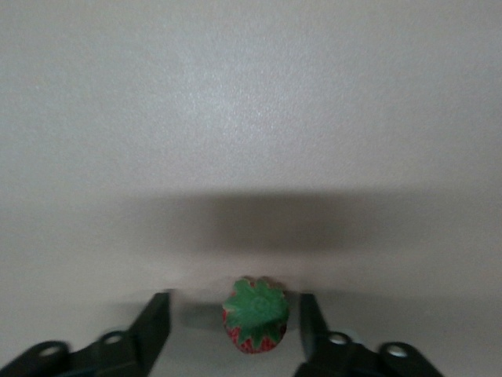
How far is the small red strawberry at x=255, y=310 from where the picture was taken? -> Estimated at 14.0 centimeters.
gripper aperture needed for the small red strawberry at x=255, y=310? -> Somewhere near 3.1 centimeters.
